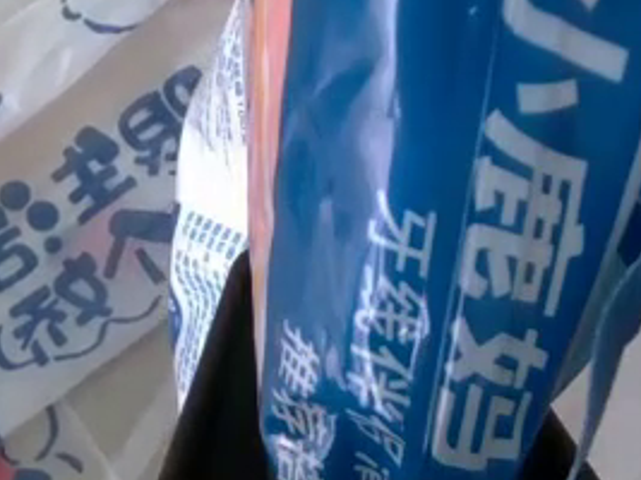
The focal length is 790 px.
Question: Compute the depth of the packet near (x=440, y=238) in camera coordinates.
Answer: approx. 2.1 inches

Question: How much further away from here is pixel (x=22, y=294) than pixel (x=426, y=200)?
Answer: approx. 6.6 inches

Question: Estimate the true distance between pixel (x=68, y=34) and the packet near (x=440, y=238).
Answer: approx. 7.6 inches

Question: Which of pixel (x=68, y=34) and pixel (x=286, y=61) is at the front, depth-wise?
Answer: pixel (x=286, y=61)

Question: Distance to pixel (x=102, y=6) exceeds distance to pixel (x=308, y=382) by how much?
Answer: approx. 6.2 inches

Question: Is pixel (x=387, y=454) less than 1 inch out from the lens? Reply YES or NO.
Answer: NO

